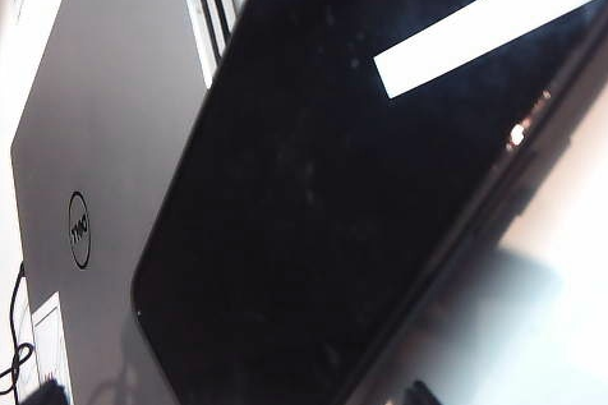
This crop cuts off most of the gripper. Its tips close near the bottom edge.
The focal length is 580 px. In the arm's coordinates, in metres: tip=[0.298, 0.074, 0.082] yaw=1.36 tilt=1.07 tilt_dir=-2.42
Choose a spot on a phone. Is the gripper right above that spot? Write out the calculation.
Phone: pixel (436, 22)
Where the gripper would land: (385, 369)
Offset right in the picture: about 0.010 m
Offset up in the picture: about 0.067 m
Picture right, in the arm's axes = (cos(yaw), sin(yaw)) = (cos(1.36), sin(1.36)) = (0.209, 0.978)
Picture up, in the arm's axes = (-sin(yaw), cos(yaw)) = (-0.978, 0.209)
Move = offset right * picture right + offset up * picture up = 0.010 * (0.209, 0.978) + 0.067 * (-0.978, 0.209) = (-0.063, 0.024) m
Target = tip + move = (0.298, 0.074) + (-0.063, 0.024) = (0.235, 0.098) m
Length of the move = sqrt((-0.063)^2 + 0.024^2) = 0.067 m
Lined up (within 0.02 m)? 0.067 >= 0.02, so no
